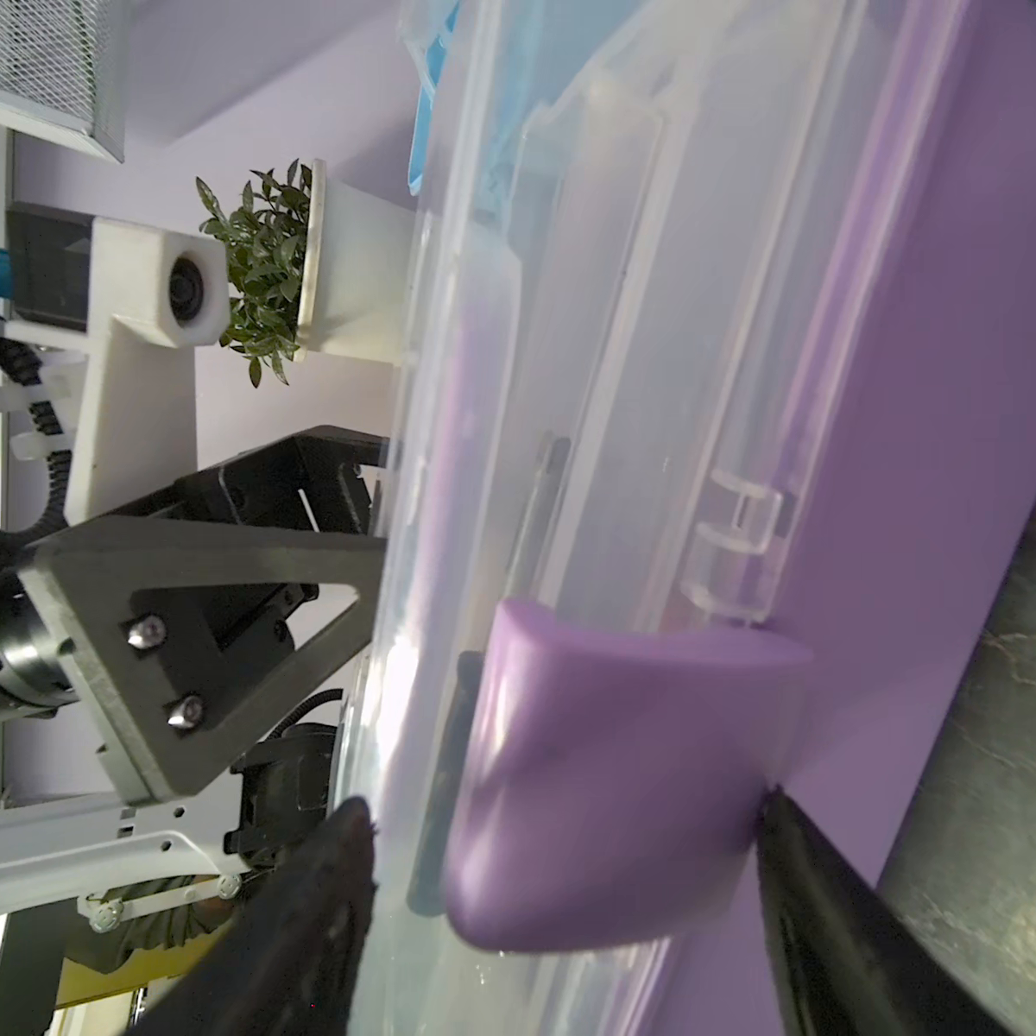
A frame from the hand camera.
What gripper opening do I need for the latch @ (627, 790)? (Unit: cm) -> 4.5 centimetres
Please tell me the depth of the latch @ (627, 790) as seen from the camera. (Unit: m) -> 0.082 metres
